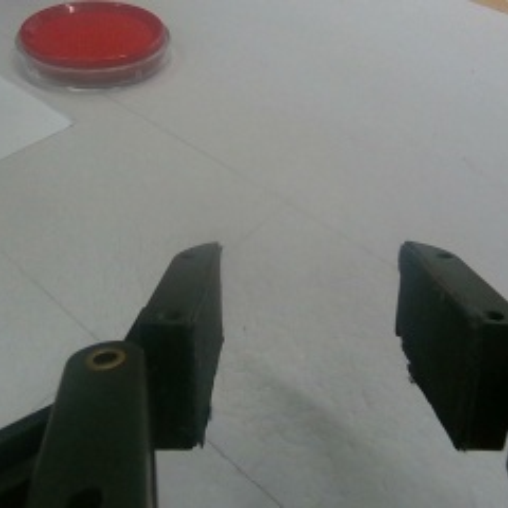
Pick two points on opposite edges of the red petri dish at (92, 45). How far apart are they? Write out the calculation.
Actual span ≈ 7.4 cm
Edge pixels: (17, 45), (166, 45)
Span in the image = 166 - 17 = 149 px
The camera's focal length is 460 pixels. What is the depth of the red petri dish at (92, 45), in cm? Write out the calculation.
Depth = focal length · actual span / span in the image = 460 · 7.4 / 149 = 22.8 cm
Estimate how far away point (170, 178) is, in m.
0.20
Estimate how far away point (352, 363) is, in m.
0.15
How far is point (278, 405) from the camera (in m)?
0.14
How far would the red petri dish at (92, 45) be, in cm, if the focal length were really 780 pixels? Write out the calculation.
Depth = focal length · actual span / span in the image = 780 · 7.4 / 149 = 38.7 cm
